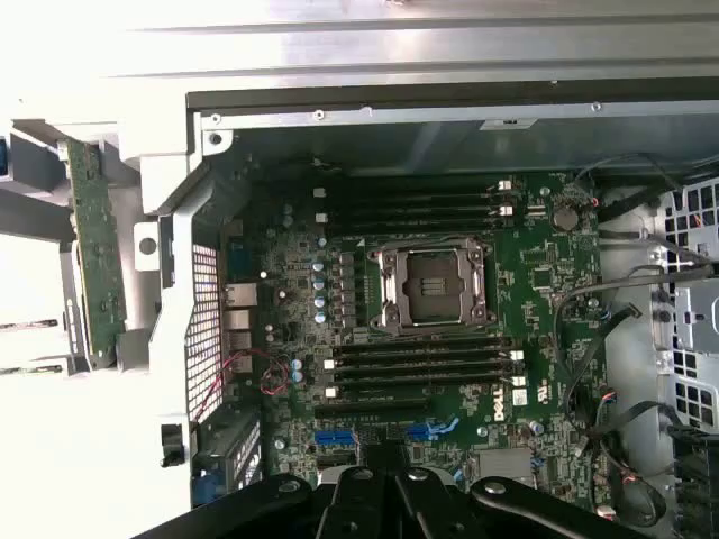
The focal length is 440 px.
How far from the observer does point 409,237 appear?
0.364 metres

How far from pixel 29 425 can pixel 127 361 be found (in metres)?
0.120

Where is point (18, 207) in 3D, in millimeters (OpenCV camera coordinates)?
(-241, -48, 311)

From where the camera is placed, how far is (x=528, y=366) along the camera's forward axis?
0.364 m

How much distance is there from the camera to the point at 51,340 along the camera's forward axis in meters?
0.361

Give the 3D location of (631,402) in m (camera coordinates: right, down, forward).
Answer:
(0.239, 0.112, 0.382)

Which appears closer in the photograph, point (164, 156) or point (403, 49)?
point (164, 156)

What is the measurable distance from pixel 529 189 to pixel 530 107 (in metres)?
0.161

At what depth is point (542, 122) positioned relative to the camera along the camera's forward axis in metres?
0.256

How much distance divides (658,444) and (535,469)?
0.118m

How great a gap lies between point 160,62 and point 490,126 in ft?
0.975

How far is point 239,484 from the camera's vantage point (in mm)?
278

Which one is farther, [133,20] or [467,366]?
[133,20]

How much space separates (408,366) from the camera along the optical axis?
1.178 feet

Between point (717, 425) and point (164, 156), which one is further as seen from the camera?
point (717, 425)

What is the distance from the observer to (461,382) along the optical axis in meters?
0.360

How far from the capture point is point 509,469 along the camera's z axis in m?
0.356
